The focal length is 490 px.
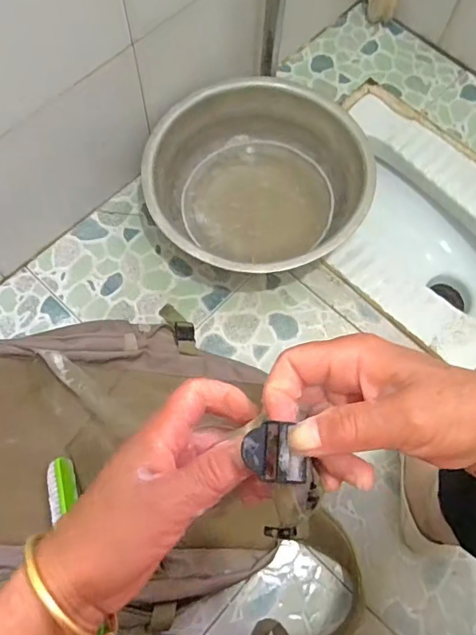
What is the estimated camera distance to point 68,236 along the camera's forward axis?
2.679ft

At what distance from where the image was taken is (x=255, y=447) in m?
0.229

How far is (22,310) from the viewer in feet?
2.526

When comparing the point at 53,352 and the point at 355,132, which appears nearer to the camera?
the point at 53,352

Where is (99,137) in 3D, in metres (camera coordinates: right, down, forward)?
(-0.209, -0.271, 0.733)

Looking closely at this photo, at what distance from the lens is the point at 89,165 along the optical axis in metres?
0.753

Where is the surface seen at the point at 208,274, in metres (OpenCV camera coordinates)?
(-0.049, -0.072, 0.814)

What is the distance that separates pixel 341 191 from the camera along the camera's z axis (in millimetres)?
841

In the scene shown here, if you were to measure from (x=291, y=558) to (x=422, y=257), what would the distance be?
2.074 ft

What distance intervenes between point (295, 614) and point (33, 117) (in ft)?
2.413

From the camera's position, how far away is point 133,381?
2.349ft

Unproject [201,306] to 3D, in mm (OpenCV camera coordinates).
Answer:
(-59, -18, 791)

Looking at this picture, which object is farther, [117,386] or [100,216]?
[100,216]

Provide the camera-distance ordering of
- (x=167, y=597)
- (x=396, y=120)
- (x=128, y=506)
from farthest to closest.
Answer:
1. (x=396, y=120)
2. (x=167, y=597)
3. (x=128, y=506)

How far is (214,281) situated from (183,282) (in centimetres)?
5.2

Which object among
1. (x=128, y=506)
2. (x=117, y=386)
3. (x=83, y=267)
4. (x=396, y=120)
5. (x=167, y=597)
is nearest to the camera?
(x=128, y=506)

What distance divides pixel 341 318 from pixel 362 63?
57.0 centimetres

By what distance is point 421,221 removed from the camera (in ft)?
3.175

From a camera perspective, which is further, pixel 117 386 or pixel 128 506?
pixel 117 386

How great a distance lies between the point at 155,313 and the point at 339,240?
1.014ft

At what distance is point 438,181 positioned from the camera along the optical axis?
915mm

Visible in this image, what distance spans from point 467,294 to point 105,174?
28.30 inches

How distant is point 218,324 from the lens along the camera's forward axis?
2.558ft
